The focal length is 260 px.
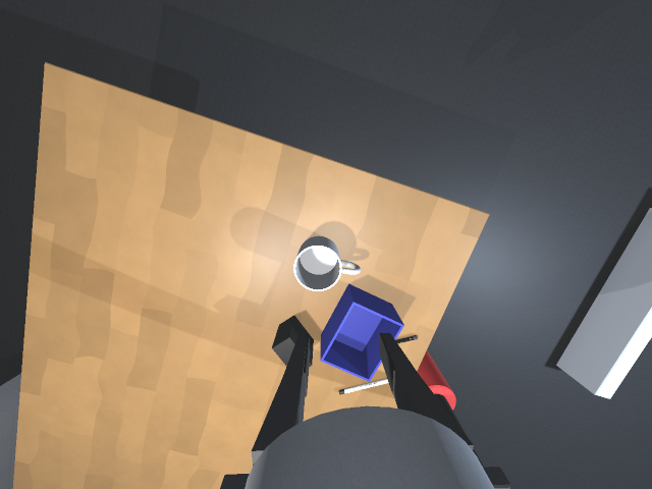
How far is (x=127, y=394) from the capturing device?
559 millimetres

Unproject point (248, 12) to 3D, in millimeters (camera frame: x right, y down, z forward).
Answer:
(-304, -905, 1012)

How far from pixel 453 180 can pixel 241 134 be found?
101.8 cm

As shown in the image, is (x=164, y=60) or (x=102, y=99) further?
(x=164, y=60)

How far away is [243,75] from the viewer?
1061 mm

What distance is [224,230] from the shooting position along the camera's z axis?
1.578 ft

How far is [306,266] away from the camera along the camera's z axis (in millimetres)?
493

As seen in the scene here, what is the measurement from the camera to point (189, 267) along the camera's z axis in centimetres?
49.6

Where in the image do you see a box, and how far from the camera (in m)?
(288, 339), 0.444 m

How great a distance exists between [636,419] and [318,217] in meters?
2.27

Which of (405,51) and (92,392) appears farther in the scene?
(405,51)

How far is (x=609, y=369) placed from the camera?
1.16 meters

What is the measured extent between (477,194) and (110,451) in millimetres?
1491

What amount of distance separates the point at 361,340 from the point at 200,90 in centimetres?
115.8

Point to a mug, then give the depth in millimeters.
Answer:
[321, 264], 493 millimeters

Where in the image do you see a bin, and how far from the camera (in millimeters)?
(358, 332), 527 millimeters

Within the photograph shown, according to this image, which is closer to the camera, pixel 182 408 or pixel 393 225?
pixel 393 225

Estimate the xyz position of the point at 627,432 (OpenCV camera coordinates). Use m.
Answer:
(1.722, 1.075, 1.482)

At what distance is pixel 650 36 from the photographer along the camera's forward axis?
1.04 metres

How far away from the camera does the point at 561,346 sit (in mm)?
1355

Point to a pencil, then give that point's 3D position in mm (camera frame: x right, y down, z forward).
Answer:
(406,339), at (164, 193, 526)

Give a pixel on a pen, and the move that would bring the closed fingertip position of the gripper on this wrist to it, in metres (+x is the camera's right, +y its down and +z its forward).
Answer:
[364,386], offset (0.070, 0.240, 0.390)
